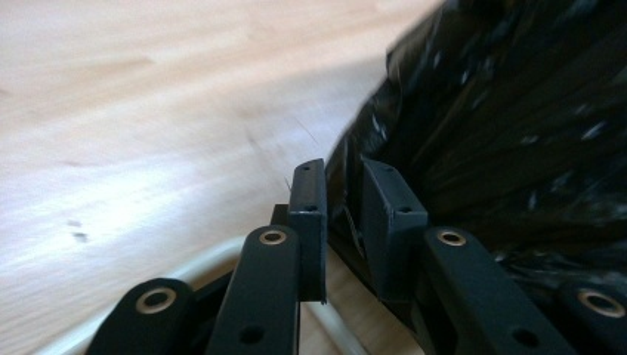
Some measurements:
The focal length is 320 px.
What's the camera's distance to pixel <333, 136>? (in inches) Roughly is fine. 8 inches
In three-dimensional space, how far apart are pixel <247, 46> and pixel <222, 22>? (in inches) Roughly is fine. 1 inch
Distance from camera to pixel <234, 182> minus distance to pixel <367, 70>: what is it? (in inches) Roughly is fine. -2 inches
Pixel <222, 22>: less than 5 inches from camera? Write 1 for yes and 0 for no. 0
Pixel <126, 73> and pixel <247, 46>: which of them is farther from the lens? Pixel <247, 46>
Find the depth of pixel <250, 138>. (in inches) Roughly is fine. 7 inches
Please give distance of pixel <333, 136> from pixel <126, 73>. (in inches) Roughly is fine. 5 inches
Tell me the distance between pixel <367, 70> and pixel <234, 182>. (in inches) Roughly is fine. 5 inches
